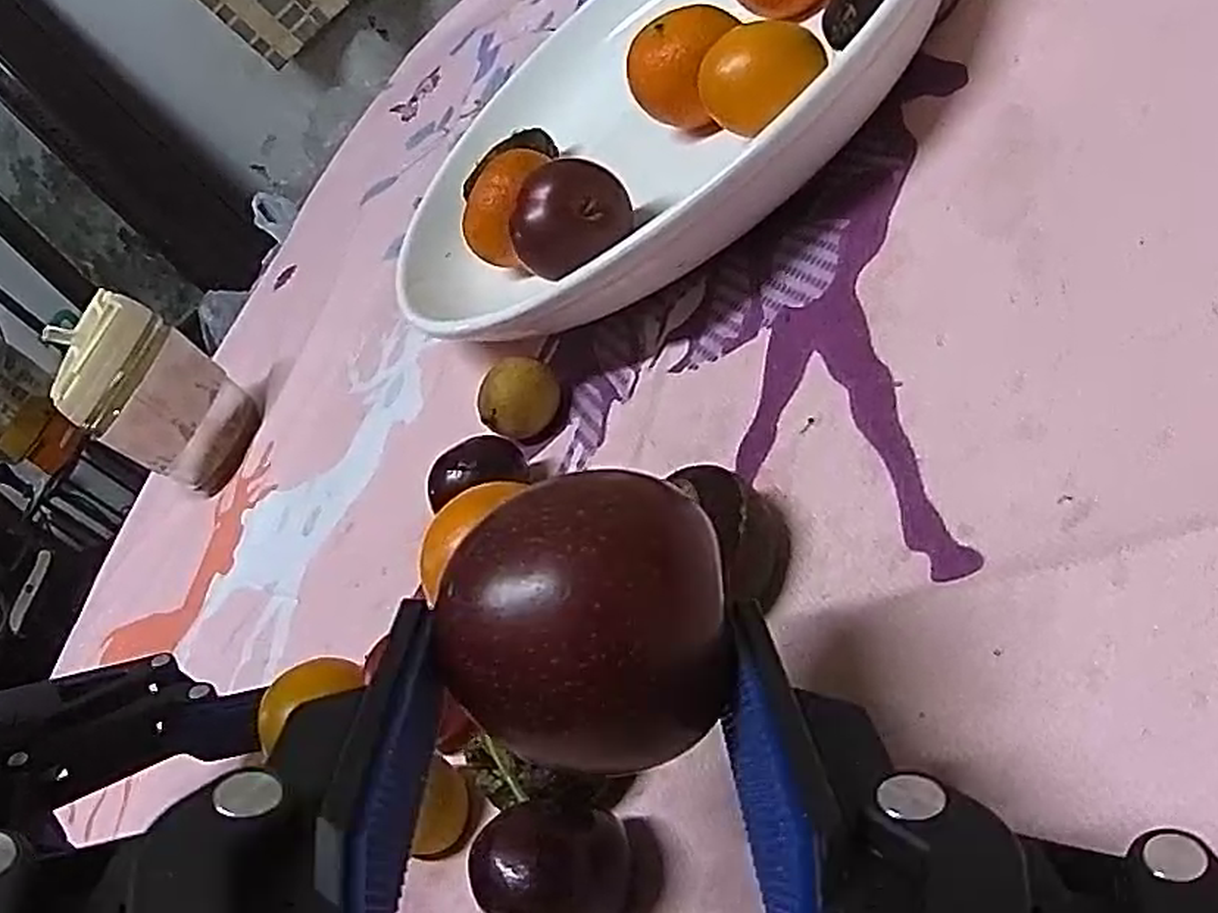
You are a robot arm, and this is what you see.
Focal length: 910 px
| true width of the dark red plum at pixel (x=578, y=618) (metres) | 0.037 |
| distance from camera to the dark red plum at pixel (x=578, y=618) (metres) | 0.103 |
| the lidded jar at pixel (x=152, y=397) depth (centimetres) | 46.9 |
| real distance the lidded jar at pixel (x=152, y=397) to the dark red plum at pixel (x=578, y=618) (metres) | 0.439 |
